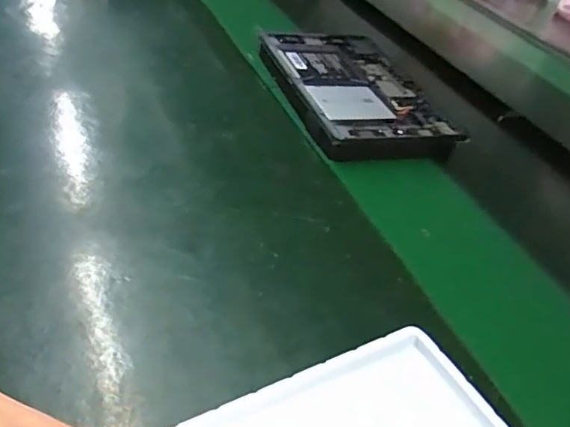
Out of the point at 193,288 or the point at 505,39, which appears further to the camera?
the point at 505,39

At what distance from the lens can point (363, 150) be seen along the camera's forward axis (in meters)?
0.530

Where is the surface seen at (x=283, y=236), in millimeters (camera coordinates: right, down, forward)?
(-2, 18, 406)

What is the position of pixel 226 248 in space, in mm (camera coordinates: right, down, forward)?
(-44, 27, 386)

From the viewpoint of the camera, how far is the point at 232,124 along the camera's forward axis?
1.768 feet

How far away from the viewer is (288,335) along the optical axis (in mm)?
333

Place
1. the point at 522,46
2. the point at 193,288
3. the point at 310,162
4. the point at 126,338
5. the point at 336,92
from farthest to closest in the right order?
the point at 522,46 > the point at 336,92 > the point at 310,162 > the point at 193,288 > the point at 126,338

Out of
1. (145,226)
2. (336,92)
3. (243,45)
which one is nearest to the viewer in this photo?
(145,226)

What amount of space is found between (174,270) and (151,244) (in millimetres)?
32

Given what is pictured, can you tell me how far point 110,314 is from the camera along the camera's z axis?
0.328 metres

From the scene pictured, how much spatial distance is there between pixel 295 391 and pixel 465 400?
0.104m

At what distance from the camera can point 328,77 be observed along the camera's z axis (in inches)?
24.43

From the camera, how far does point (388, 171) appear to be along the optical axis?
54.1 cm

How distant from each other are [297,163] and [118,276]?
21.5cm

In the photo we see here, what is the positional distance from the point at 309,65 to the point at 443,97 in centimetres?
25.8

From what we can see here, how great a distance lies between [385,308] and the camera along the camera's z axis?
1.183 ft

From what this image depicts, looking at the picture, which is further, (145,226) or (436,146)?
(436,146)

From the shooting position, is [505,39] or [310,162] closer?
[310,162]

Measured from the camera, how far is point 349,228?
0.423 meters

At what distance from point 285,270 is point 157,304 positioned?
97mm

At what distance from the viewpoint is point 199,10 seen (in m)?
0.782

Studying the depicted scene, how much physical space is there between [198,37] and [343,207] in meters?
0.399

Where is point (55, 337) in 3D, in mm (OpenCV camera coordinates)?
(-140, 76, 307)
